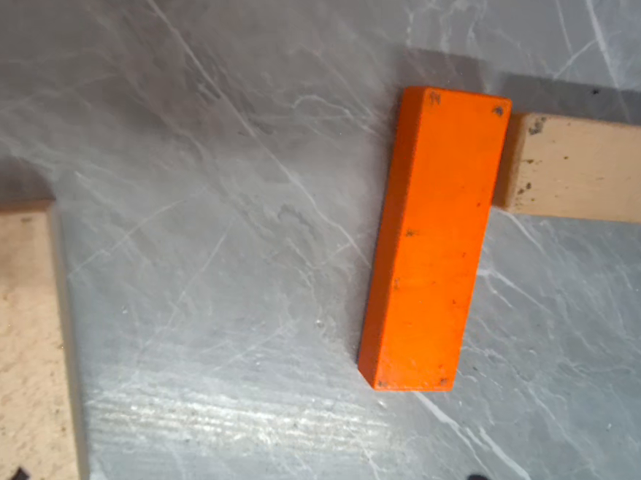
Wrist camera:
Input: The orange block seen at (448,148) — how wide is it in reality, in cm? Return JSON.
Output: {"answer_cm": 3.2}
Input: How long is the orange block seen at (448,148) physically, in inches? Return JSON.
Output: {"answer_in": 3.5}
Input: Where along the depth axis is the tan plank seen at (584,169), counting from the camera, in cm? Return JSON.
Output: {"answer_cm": 15.4}
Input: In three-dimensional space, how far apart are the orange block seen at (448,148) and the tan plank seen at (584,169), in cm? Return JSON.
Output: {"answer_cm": 4.8}
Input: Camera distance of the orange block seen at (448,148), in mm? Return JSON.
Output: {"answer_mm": 145}
